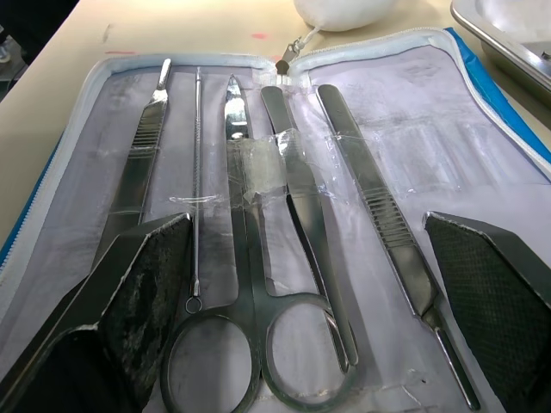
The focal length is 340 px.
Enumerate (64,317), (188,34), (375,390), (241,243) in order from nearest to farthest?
(64,317)
(375,390)
(241,243)
(188,34)

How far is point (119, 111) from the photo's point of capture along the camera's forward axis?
0.140 metres

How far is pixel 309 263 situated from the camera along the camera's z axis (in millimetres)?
97

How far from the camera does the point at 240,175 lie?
11.5 centimetres

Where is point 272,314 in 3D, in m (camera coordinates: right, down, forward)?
(-0.001, 0.029, 0.087)

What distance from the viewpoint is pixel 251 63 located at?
16.3 cm

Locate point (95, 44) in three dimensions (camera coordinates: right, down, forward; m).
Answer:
(-0.107, -0.094, 0.199)

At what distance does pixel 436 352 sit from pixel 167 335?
65 millimetres

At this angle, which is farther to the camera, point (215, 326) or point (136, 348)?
point (215, 326)

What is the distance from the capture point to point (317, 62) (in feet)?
0.525

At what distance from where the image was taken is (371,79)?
5.98 inches

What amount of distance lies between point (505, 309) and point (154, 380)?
75mm

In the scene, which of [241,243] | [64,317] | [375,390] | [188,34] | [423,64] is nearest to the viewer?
[64,317]

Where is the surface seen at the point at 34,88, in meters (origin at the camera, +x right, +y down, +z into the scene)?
(-0.116, -0.055, 0.161)

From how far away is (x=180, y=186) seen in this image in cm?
11.4

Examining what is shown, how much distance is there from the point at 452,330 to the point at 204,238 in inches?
2.80

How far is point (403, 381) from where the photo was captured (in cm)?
7.7

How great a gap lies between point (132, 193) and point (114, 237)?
0.018 m

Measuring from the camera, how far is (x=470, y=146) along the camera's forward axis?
120 millimetres

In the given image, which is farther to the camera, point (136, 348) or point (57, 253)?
point (57, 253)

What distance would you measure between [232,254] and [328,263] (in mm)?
28

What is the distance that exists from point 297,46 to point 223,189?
0.342ft

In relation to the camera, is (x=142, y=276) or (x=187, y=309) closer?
(x=142, y=276)
